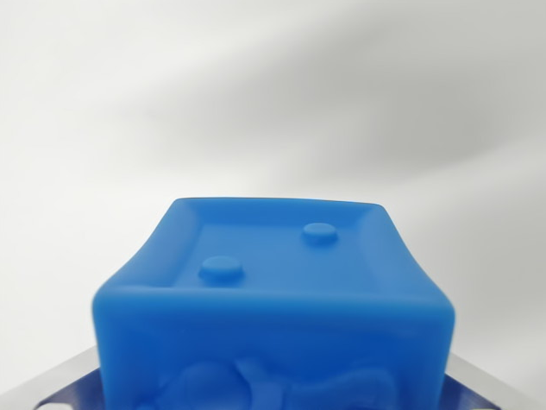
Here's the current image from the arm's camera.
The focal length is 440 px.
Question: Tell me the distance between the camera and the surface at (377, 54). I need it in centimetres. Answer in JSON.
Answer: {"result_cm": 22.5}

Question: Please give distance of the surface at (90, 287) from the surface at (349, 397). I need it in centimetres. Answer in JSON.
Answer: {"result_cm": 23.1}

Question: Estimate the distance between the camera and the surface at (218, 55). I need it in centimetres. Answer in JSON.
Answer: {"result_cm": 22.8}

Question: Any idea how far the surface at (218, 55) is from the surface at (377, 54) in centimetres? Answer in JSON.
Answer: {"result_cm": 8.2}

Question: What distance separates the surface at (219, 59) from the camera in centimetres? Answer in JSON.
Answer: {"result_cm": 22.8}

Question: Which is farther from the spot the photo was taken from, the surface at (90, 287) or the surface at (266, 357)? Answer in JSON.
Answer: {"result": "surface at (90, 287)"}

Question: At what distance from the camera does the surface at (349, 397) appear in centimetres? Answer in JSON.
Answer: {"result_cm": 7.5}

